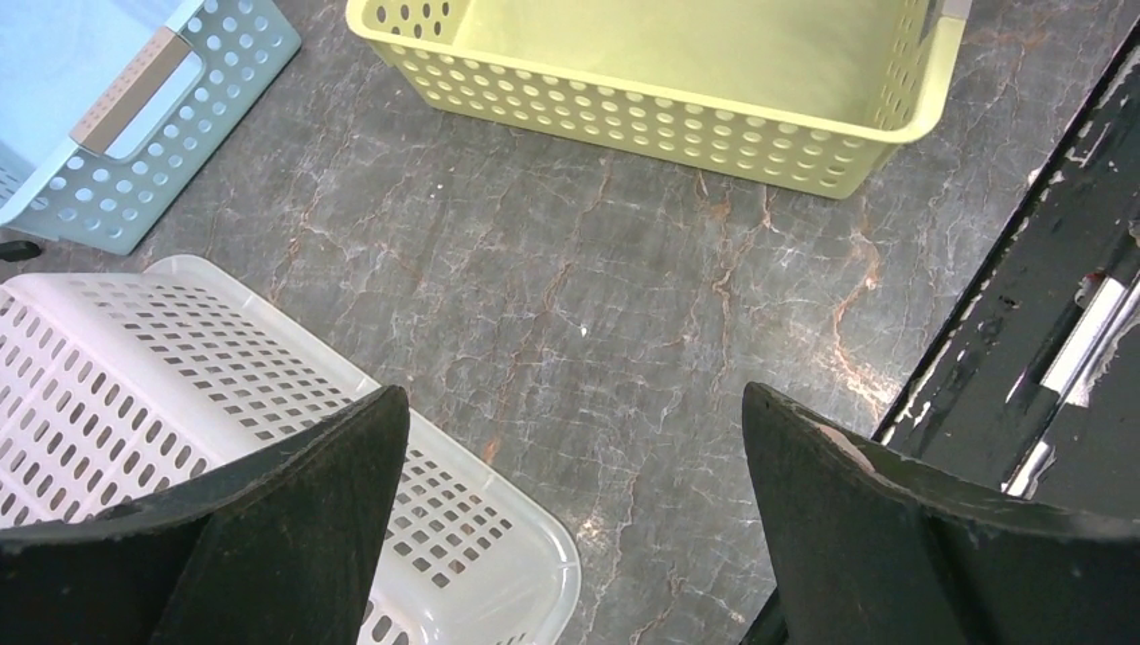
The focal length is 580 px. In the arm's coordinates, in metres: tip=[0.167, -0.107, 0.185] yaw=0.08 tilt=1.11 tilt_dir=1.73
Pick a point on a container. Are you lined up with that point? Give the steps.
Container: pixel (765, 90)
Spot straight below the gripper: (626, 428)
Offset right in the picture: about 0.089 m
Offset up in the picture: about 0.201 m
Picture right, in the arm's axes = (cos(yaw), sin(yaw)) = (cos(0.08), sin(0.08)) = (0.997, 0.080)
Picture up, in the arm's axes = (-sin(yaw), cos(yaw)) = (-0.080, 0.997)
Move = offset right * picture right + offset up * picture up = 0.089 * (0.997, 0.080) + 0.201 * (-0.080, 0.997) = (0.073, 0.208) m
New position = tip + move = (0.167, -0.107) + (0.073, 0.208) = (0.240, 0.101) m
Distance to move = sqrt(0.073^2 + 0.208^2) = 0.220 m
Lined up (within 0.02 m)? 0.220 >= 0.02, so no
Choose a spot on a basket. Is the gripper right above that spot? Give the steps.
Basket: pixel (136, 77)
Spot straight below the gripper: (626, 428)
Offset right in the picture: about -0.255 m
Offset up in the picture: about 0.186 m
Picture right, in the arm's axes = (cos(yaw), sin(yaw)) = (cos(0.08), sin(0.08)) = (0.997, 0.080)
Picture up, in the arm's axes = (-sin(yaw), cos(yaw)) = (-0.080, 0.997)
Move = offset right * picture right + offset up * picture up = -0.255 * (0.997, 0.080) + 0.186 * (-0.080, 0.997) = (-0.269, 0.165) m
New position = tip + move = (0.167, -0.107) + (-0.269, 0.165) = (-0.102, 0.058) m
Distance to move = sqrt((-0.269)^2 + 0.165^2) = 0.316 m
Lined up (within 0.02 m)? 0.316 >= 0.02, so no
